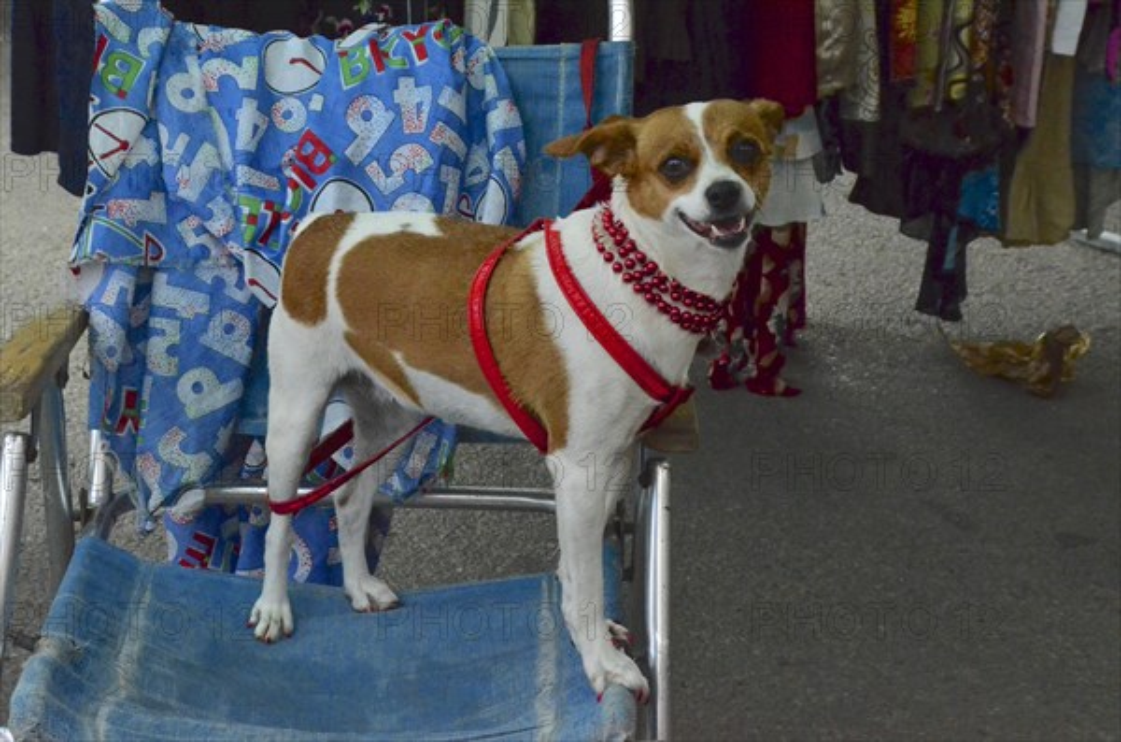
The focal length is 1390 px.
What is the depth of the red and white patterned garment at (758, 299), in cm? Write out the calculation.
Endpoints: (766, 226), (754, 393)
Real span ≈ 35.1 cm
Apparent span = √((766 - 754)² + (393 - 226)²) = 167 px
Distance = focal length · real span / apparent span = 1390 · 35.1 / 167 = 292.1 cm
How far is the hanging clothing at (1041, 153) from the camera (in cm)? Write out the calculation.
Endpoints: (1054, 55), (1034, 245)
Real span ≈ 37.2 cm
Apparent span = √((1054 - 1034)² + (245 - 55)²) = 191 px
Distance = focal length · real span / apparent span = 1390 · 37.2 / 191 = 270.7 cm
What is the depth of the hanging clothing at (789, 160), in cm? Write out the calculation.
Endpoints: (807, 108), (807, 222)
Real span ≈ 21.5 cm
Apparent span = 222 - 108 = 114 px
Distance = focal length · real span / apparent span = 1390 · 21.5 / 114 = 262.1 cm
